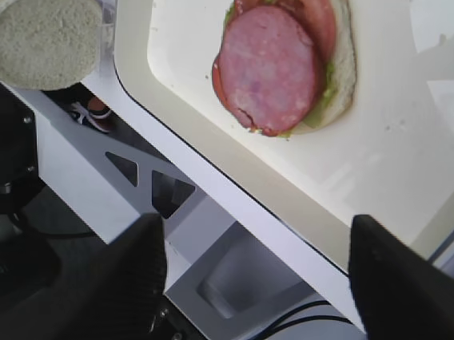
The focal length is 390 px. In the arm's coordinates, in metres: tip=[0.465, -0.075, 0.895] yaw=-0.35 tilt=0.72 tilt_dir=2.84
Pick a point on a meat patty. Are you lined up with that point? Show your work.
Meat patty: pixel (269, 66)
Where the gripper would land if it went straight down: (404, 134)
Gap right in the picture ≈ -0.057 m
Gap up in the picture ≈ 0.034 m
Picture right, in the arm's axes = (cos(yaw), sin(yaw)) = (cos(-0.35), sin(-0.35)) = (0.939, -0.343)
Picture up, in the arm's axes = (-sin(yaw), cos(yaw)) = (0.343, 0.939)
Move = gap right × picture right + gap up × picture up = -0.057 × (0.939, -0.343) + 0.034 × (0.343, 0.939) = (-0.042, 0.051) m
Target = tip + move = (0.465, -0.075) + (-0.042, 0.051) = (0.423, -0.024) m
Length of the move = √((-0.042)² + 0.051²) = 0.066 m
Lined up (within 0.02 m)? 0.066 ≥ 0.02, so no
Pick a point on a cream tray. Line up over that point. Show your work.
Cream tray: pixel (384, 149)
Where the gripper would land if it went straight down: (404, 134)
Gap right in the picture ≈ -0.010 m
Gap up in the picture ≈ -0.011 m
Picture right, in the arm's axes = (cos(yaw), sin(yaw)) = (cos(-0.35), sin(-0.35)) = (0.939, -0.343)
Picture up, in the arm's axes = (-sin(yaw), cos(yaw)) = (0.343, 0.939)
Move = gap right × picture right + gap up × picture up = -0.010 × (0.939, -0.343) + (-0.011) × (0.343, 0.939) = (-0.013, -0.007) m
Target = tip + move = (0.465, -0.075) + (-0.013, -0.007) = (0.452, -0.082) m
Length of the move = √((-0.013)² + (-0.007)²) = 0.015 m
Already lined up (within 0.02 m)? 0.015 < 0.02, so yes
